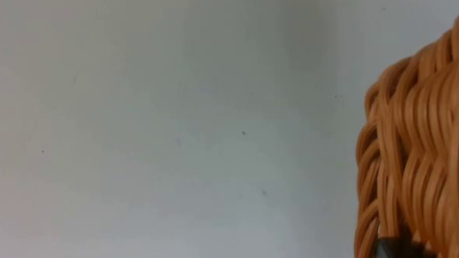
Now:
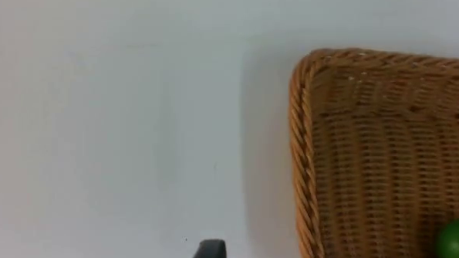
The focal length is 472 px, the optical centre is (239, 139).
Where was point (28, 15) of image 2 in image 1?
out of view
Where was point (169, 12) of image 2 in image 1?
out of view
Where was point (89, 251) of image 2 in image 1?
out of view
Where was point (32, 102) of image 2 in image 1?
out of view
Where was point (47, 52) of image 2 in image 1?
out of view
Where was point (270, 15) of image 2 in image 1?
out of view
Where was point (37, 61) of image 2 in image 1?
out of view
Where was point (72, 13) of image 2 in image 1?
out of view
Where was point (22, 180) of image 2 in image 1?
out of view
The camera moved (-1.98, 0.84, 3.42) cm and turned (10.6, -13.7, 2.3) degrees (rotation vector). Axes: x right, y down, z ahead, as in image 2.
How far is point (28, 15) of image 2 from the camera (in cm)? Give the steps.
Match in image 1: out of view, so can't triangulate
Estimated depth ≈ 36.5 cm
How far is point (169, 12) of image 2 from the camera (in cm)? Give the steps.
Match in image 1: out of view, so can't triangulate
Estimated depth ≈ 39.2 cm
